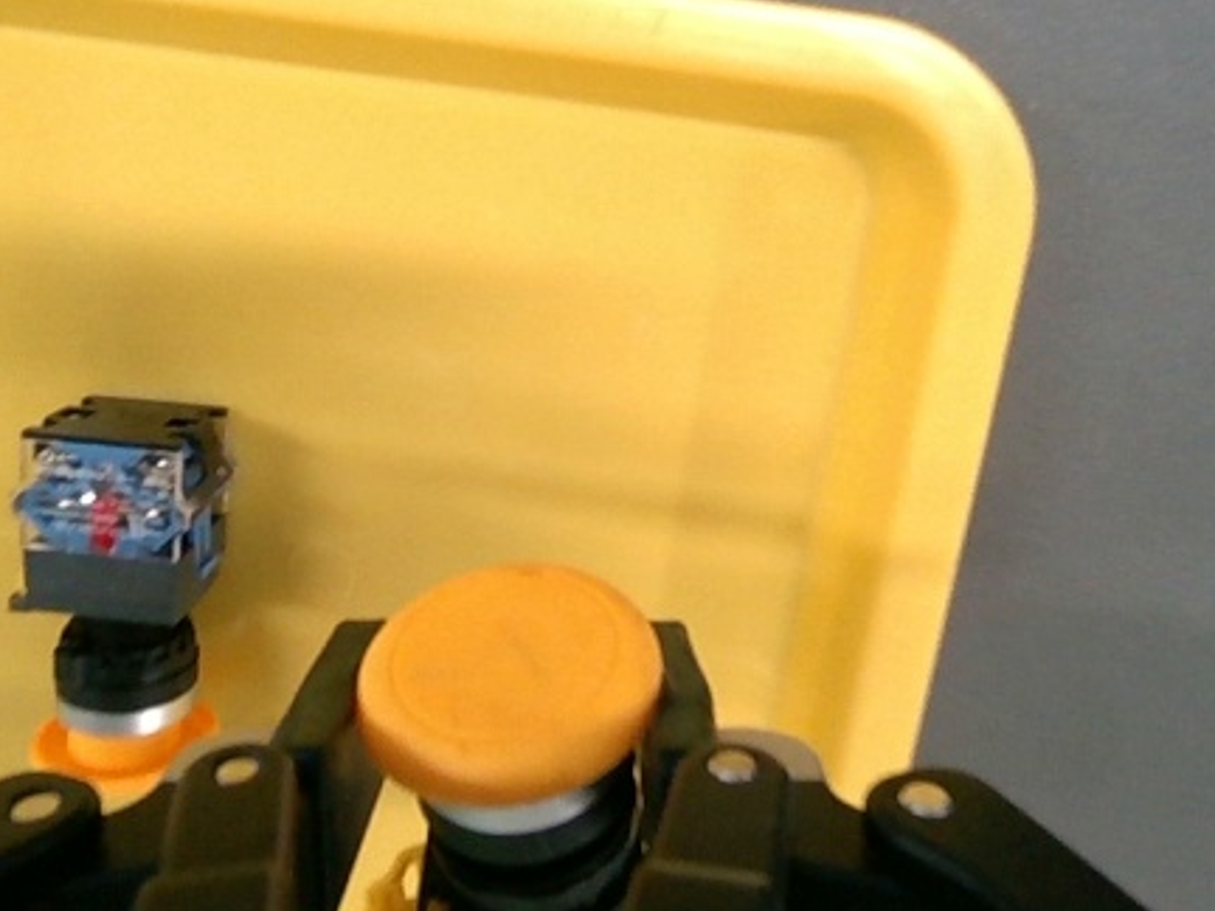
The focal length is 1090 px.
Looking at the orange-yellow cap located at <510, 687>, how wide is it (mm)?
About 37 mm.

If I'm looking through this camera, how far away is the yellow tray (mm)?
About 237 mm.

